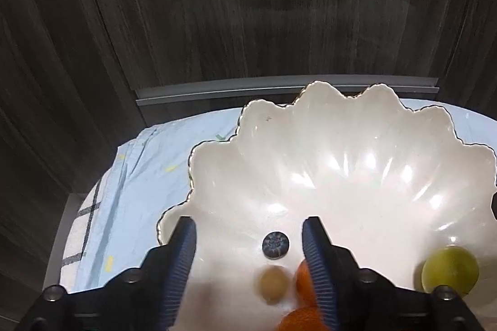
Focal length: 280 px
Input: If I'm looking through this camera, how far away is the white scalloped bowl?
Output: 248 mm
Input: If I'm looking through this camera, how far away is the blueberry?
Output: 205 mm
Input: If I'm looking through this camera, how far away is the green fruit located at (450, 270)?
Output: 147 mm
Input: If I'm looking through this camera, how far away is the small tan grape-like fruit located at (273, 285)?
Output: 194 mm
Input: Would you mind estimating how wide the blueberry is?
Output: 21 mm
